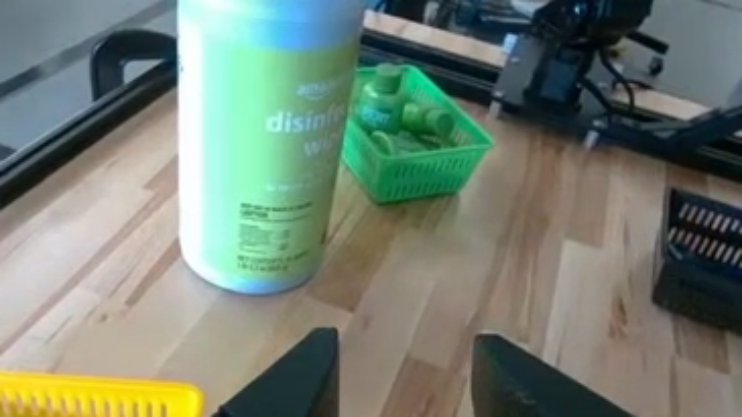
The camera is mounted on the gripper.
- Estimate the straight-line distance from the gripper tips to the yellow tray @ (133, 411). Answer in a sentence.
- Measured from the fingertips, the yellow tray is 25.8 centimetres away.
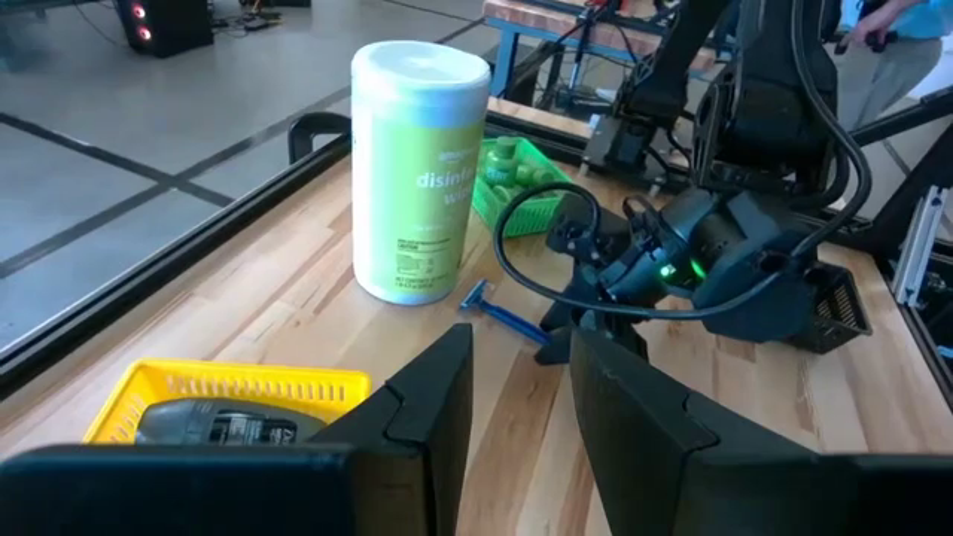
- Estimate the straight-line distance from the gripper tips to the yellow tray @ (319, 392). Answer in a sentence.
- Measured from the fingertips, the yellow tray is 25.9 centimetres away.
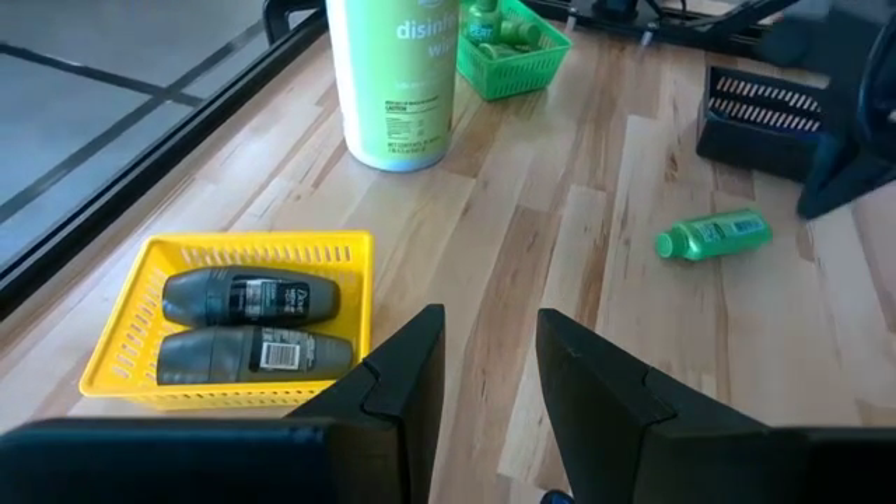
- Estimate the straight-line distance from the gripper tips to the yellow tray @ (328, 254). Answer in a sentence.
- Measured from the fingertips, the yellow tray is 23.5 centimetres away.
